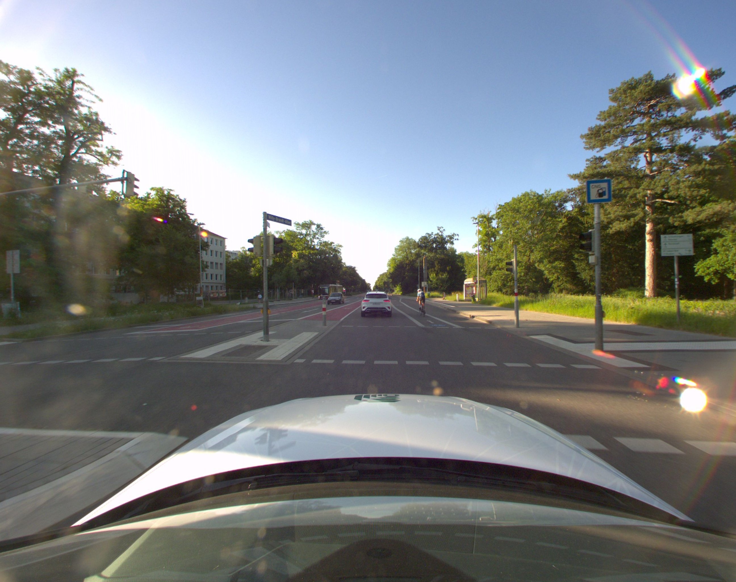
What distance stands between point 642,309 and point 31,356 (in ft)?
69.1

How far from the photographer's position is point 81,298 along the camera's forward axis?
745 inches

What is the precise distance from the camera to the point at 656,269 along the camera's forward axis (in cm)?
3915

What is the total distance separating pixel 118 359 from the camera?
673cm

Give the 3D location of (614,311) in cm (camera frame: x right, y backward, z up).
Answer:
(1119, -1279, -100)

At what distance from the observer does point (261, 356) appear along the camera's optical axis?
255 inches

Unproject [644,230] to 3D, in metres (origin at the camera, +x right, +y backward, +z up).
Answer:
(40.55, -41.13, 8.62)

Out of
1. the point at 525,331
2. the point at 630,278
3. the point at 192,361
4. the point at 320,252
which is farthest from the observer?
the point at 320,252

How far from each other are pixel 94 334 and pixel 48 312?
7.20 meters

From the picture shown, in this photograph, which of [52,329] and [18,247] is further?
[18,247]

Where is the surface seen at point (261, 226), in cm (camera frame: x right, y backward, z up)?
(-342, -848, 190)

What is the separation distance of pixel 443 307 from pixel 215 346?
2043 cm

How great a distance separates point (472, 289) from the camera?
35.3 metres

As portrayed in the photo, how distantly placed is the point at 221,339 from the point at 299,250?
235ft

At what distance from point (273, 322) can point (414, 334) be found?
24.6ft

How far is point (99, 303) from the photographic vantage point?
2236 cm

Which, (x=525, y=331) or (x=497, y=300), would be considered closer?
(x=525, y=331)

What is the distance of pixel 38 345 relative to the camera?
1031 cm

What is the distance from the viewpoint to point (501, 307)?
22071mm

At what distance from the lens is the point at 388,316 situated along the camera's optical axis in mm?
15779

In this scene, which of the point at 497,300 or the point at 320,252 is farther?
the point at 320,252

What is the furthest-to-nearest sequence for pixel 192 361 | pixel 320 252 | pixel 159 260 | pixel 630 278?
1. pixel 320 252
2. pixel 630 278
3. pixel 159 260
4. pixel 192 361

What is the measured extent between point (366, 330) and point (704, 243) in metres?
44.0
